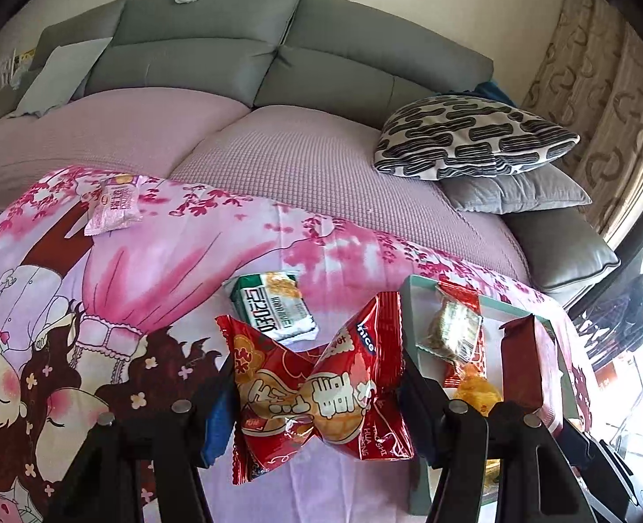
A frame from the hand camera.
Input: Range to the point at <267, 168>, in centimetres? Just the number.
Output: 40.0
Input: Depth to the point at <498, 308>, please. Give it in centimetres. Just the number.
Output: 30.0
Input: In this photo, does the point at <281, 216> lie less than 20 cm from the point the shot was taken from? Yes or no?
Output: no
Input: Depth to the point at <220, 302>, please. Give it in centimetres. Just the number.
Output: 21.9
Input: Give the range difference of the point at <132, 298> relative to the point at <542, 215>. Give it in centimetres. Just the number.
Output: -29.8
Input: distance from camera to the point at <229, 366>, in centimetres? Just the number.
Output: 9.2
